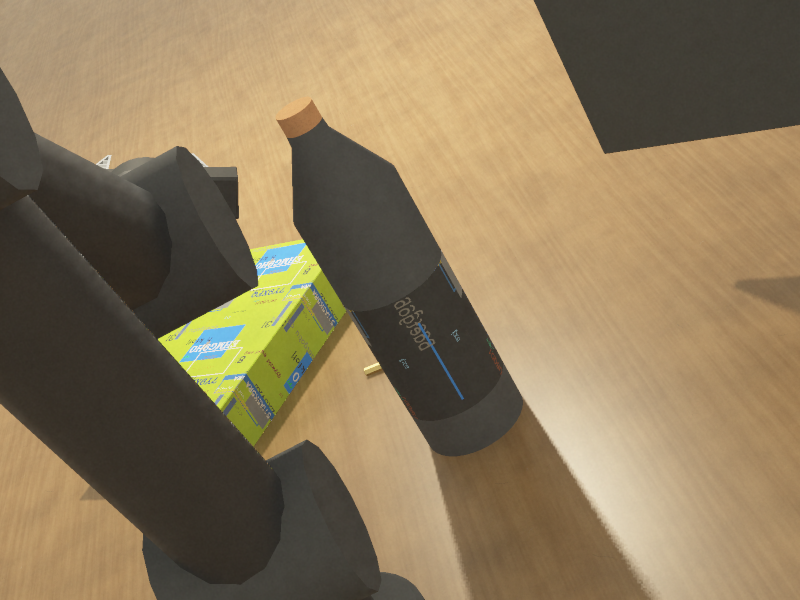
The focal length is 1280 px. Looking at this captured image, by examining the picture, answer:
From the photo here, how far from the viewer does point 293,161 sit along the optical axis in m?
0.94

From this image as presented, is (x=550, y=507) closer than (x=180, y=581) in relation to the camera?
No

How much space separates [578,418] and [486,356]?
3.42 inches

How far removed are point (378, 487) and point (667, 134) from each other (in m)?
0.38

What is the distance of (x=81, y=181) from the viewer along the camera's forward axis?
687 mm

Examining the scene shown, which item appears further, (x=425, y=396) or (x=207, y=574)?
(x=425, y=396)

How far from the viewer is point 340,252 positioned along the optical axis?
94.3 centimetres

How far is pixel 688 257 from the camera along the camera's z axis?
1.11m

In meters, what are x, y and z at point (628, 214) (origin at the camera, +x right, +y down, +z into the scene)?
(0.218, -0.082, 1.224)

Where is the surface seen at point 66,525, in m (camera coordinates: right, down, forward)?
(-0.326, 0.221, 1.252)

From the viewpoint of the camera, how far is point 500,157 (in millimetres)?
1464

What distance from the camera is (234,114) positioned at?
81.83 inches

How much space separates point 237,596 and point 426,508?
25.6 centimetres

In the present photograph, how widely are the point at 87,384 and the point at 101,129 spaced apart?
1.84 metres

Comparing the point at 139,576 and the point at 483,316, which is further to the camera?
the point at 483,316

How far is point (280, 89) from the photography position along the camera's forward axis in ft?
6.79

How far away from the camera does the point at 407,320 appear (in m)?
0.97
